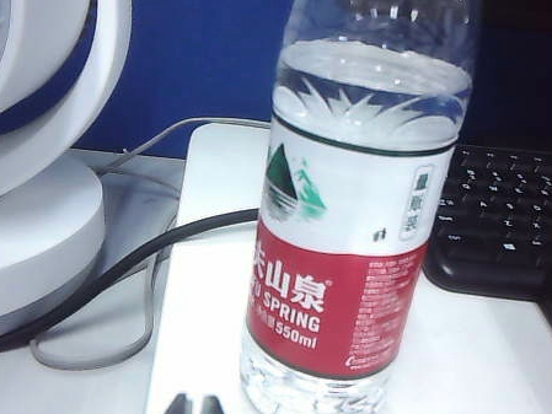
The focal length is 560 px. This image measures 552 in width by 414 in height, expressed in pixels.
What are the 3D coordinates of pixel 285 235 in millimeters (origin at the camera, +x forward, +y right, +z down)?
(187, 3, 9)

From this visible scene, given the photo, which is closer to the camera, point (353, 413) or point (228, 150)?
point (353, 413)

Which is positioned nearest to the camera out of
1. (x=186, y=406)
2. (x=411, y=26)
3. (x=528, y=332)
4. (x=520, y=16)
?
(x=186, y=406)

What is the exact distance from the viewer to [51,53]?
280mm

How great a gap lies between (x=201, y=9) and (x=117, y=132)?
0.15 m

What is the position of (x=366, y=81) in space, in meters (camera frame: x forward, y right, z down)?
(0.160, 0.026, -0.036)

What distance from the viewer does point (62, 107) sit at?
0.33m

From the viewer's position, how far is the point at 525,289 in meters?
0.32

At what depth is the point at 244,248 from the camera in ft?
1.07

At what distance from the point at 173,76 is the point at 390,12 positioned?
0.39m

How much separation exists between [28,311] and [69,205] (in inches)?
2.82

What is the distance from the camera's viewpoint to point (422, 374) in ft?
0.88

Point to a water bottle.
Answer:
(363, 189)

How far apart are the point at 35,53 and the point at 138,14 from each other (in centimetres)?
24.6

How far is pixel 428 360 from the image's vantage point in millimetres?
275

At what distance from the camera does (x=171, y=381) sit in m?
0.24

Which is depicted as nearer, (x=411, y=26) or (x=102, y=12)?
(x=411, y=26)

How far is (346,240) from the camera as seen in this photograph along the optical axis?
7.05 inches
